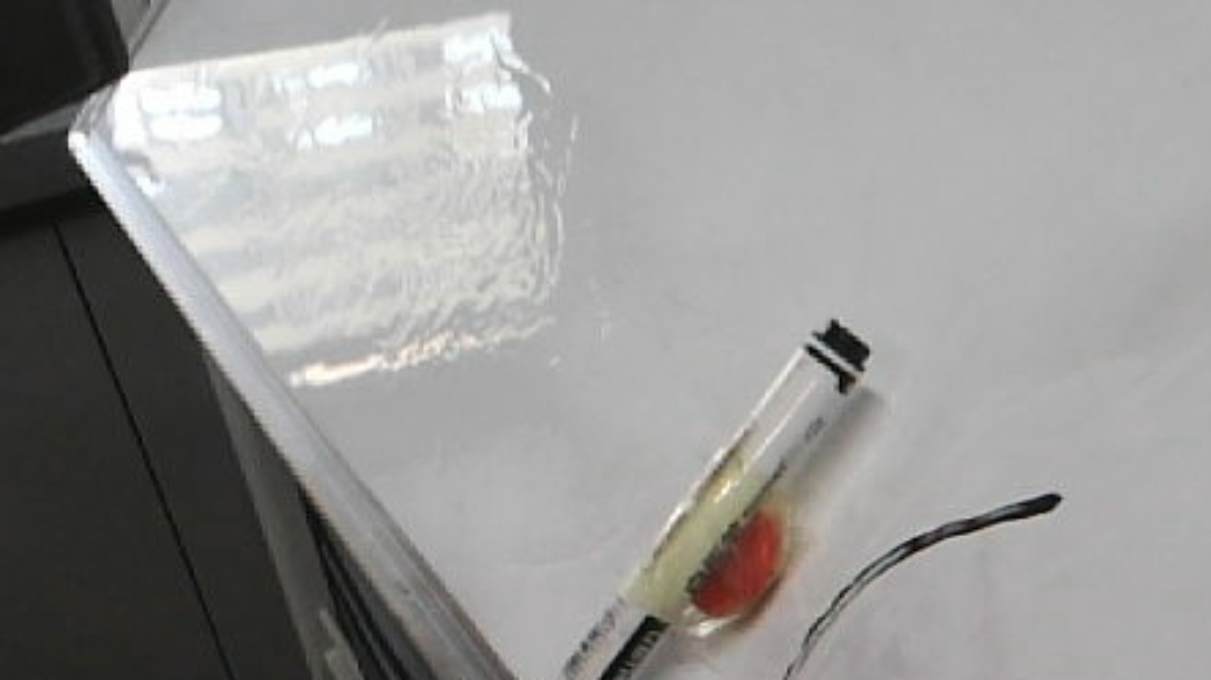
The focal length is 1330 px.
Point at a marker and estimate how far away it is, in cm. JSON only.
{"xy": [717, 547], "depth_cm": 31.8}
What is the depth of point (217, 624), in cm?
110.5
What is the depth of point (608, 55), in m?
0.470
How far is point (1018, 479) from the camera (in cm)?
29.2
